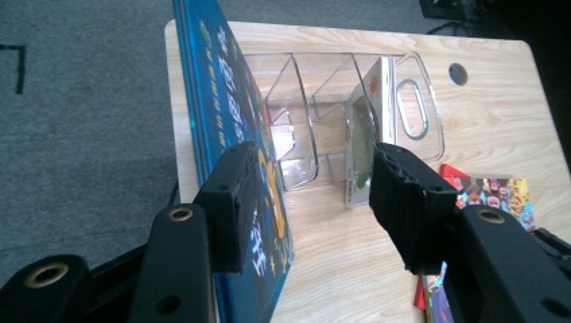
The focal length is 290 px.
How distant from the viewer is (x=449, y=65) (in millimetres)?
587

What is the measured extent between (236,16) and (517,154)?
1090 millimetres

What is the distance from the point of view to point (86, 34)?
3.337ft

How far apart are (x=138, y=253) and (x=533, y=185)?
760 millimetres

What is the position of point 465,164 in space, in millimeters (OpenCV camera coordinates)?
(338, 6, 547)

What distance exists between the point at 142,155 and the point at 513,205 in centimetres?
102.0

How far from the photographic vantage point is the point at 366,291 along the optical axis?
43.3cm

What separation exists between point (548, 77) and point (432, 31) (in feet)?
1.886

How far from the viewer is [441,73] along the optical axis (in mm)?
575

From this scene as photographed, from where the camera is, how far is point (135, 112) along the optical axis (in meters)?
1.012

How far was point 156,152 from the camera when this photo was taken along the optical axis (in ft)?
3.299

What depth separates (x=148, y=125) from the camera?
101.7 centimetres

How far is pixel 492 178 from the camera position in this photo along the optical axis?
0.563m

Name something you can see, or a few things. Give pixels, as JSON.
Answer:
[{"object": "clear rack", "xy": [323, 115]}]

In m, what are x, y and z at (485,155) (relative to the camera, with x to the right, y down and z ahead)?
(0.392, -0.012, 0.569)

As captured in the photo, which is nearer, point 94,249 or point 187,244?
point 187,244

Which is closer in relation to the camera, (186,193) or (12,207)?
(186,193)

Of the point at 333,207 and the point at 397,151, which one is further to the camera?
the point at 333,207
